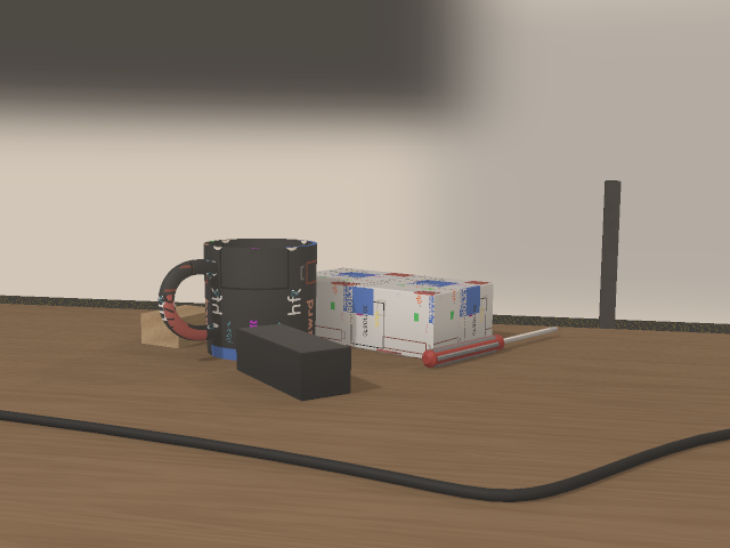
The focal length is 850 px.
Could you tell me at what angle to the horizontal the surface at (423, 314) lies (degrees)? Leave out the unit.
90
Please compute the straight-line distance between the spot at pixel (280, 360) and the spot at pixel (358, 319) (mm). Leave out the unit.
124
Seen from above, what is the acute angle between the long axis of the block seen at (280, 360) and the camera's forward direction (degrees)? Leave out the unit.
33
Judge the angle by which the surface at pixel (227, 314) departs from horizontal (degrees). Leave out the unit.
89
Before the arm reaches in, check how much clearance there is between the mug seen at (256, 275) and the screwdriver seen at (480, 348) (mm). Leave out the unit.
81
